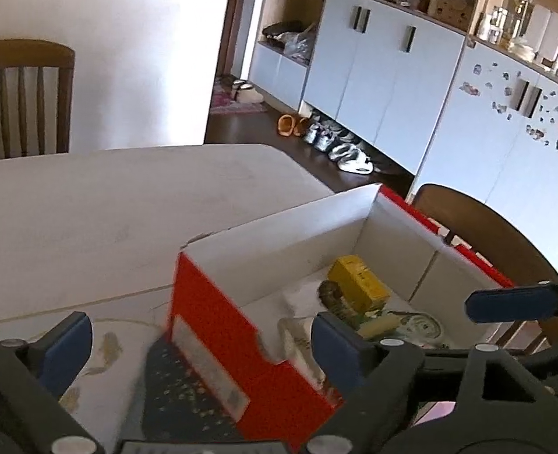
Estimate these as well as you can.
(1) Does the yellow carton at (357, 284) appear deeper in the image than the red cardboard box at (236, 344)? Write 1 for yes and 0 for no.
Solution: 1
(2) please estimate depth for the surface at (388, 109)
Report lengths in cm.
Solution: Around 232.4 centimeters
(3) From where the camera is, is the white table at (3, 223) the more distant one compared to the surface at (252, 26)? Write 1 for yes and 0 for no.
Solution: 0
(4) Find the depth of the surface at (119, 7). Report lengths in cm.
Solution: Around 110.1 centimeters
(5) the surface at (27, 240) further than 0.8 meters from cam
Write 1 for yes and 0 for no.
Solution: 0
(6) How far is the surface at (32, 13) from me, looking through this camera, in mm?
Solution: Around 951 millimeters
